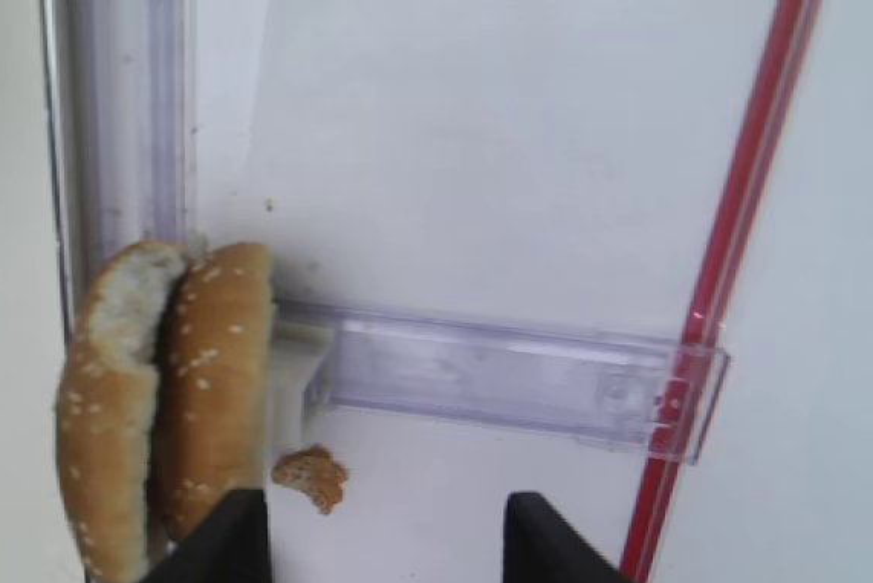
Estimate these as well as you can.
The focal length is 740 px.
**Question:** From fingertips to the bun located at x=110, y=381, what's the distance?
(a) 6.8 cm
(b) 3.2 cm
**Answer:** (a)

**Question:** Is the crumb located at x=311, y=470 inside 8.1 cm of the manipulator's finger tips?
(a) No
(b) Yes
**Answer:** (a)

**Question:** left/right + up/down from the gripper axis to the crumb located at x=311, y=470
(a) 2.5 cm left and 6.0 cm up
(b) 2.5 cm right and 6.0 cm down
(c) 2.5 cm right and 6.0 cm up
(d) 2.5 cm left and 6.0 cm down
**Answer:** (d)

